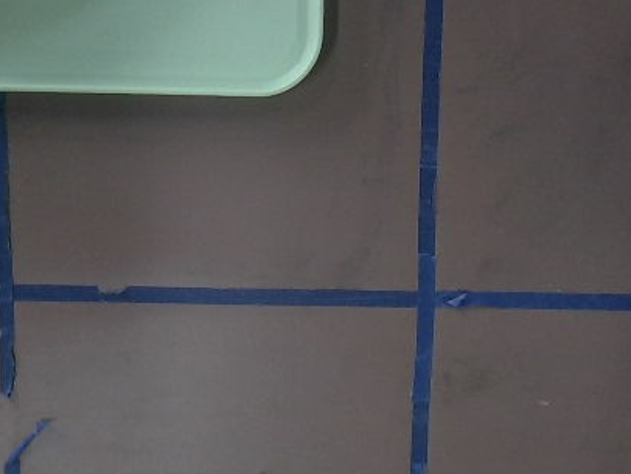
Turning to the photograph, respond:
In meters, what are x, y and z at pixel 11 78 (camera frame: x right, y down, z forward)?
(-0.165, -0.086, 0.406)

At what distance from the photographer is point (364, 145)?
40.2 cm

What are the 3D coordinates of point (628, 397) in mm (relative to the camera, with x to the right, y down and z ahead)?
(183, 93, 409)

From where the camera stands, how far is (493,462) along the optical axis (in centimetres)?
41.7

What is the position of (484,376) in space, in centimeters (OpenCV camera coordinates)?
(9.8, 8.1, 41.2)

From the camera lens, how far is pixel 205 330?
1.372 feet

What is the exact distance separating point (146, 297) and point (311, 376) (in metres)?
0.105

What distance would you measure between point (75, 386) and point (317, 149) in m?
0.196

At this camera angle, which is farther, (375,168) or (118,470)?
(118,470)

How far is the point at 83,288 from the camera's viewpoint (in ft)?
1.375

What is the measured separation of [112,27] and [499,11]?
0.689ft

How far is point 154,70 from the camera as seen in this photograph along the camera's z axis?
1.322ft

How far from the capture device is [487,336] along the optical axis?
0.410 meters

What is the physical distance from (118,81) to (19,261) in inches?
4.61

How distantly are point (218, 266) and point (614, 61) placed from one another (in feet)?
0.812

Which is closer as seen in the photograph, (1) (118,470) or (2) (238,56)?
(2) (238,56)

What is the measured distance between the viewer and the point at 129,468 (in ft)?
1.409

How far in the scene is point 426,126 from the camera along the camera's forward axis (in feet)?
1.310

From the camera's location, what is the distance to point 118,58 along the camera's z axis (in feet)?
1.324

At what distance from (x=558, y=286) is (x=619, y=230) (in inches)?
1.82
